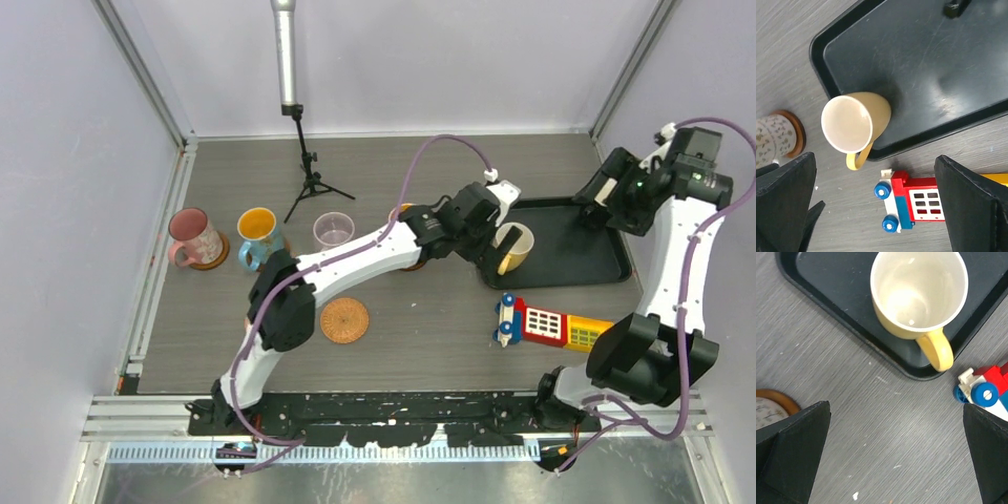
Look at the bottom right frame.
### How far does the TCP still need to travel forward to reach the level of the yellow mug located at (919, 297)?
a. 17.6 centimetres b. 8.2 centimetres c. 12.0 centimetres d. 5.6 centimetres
a. 17.6 centimetres

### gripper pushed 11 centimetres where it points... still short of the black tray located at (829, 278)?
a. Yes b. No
a. Yes

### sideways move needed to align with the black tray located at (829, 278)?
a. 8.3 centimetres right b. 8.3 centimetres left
b. 8.3 centimetres left

